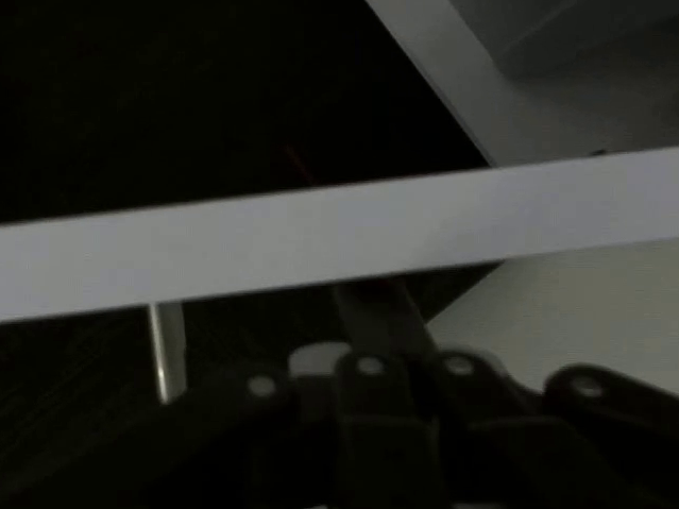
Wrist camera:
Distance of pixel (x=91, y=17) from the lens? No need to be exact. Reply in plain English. Pixel (x=91, y=17) is at a depth of 1016 mm.
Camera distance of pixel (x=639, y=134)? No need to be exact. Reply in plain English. The depth of pixel (x=639, y=134) is 972 mm.
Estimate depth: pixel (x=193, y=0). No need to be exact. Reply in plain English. In camera coordinates, pixel (x=193, y=0) has a depth of 1047 mm.
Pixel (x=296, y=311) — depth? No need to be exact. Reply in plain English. The estimated depth of pixel (x=296, y=311) from the camera is 1086 mm.
